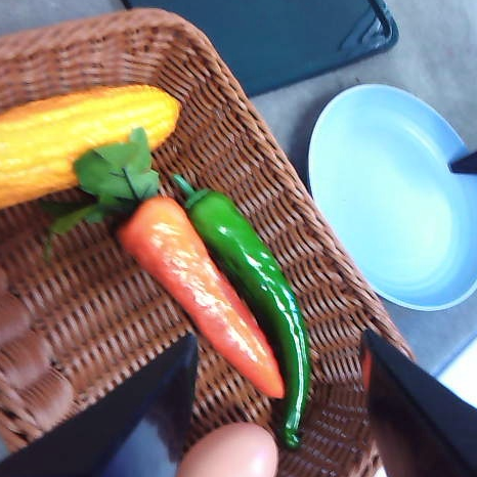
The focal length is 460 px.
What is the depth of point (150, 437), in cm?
8.9
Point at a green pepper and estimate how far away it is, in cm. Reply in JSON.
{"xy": [250, 265], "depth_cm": 28.9}
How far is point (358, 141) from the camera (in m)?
0.419
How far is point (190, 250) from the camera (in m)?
0.266
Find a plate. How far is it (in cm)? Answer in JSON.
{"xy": [412, 221], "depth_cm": 42.2}
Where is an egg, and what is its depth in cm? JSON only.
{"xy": [239, 449], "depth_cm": 24.6}
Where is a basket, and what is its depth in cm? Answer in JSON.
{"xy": [45, 335], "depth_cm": 25.0}
